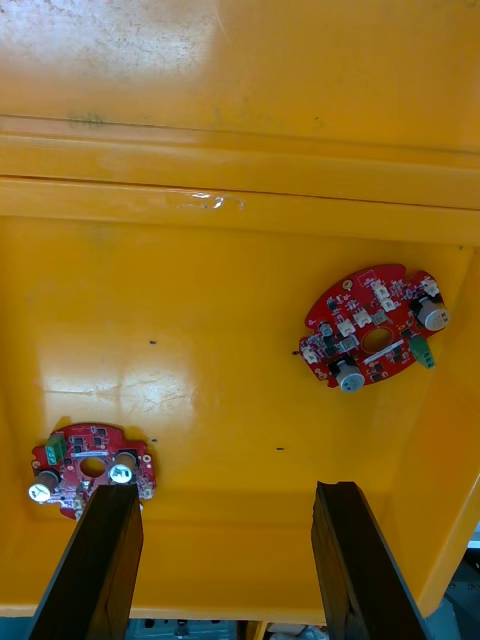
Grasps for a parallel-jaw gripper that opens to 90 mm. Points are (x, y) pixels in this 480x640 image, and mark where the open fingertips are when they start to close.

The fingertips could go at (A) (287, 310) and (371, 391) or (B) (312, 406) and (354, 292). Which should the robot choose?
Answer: A

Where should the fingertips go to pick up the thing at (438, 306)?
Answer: [[294, 312], [439, 281]]

